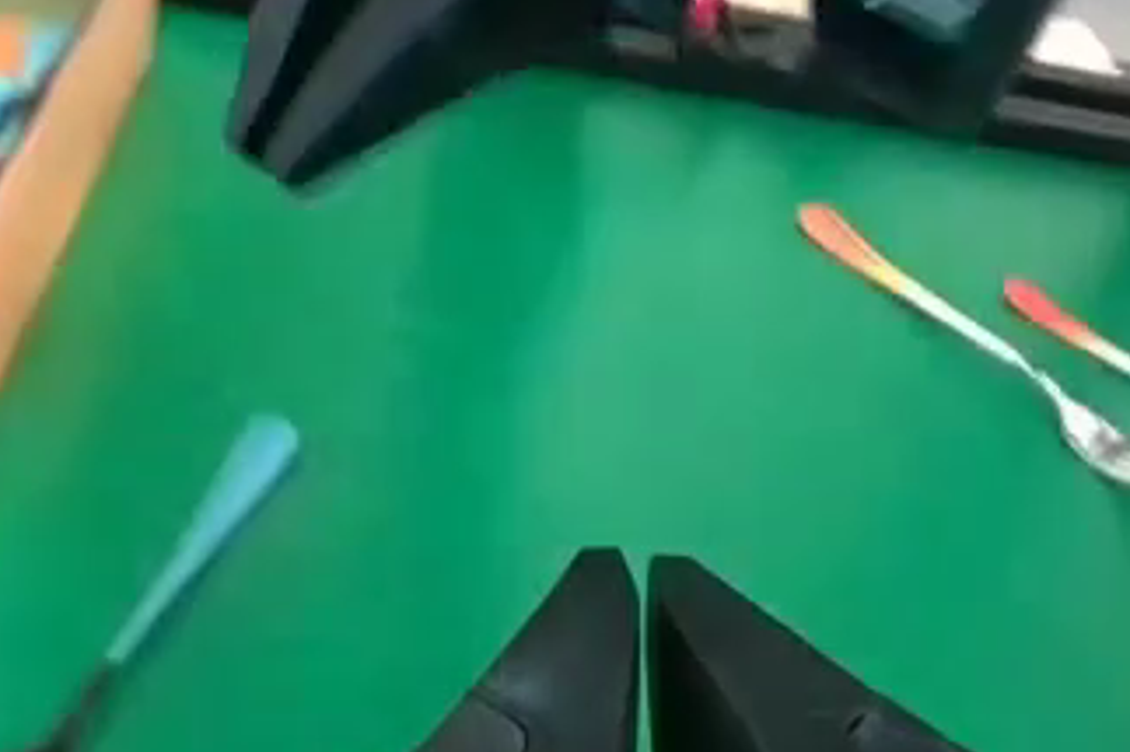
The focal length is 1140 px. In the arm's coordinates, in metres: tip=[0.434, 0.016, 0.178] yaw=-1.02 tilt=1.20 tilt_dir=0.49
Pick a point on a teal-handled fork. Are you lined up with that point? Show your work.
Teal-handled fork: at (155, 613)
Spot straight below the gripper: below the image
Error right in the image ≈ -0.086 m
Error up in the image ≈ 0.120 m
Image right, in the arm's axes = (cos(yaw), sin(yaw)) = (cos(-1.02), sin(-1.02)) = (0.523, -0.852)
Image up, in the arm's axes = (-sin(yaw), cos(yaw)) = (0.852, 0.523)
Move = error right × image right + error up × image up = -0.086 × (0.523, -0.852) + 0.120 × (0.852, 0.523) = (0.057, 0.136) m
Target = tip + move = (0.434, 0.016) + (0.057, 0.136) = (0.491, 0.152) m
Distance to move = √(0.057² + 0.136²) = 0.147 m
Lined up (within 0.02 m)? 0.147 ≥ 0.02, so no
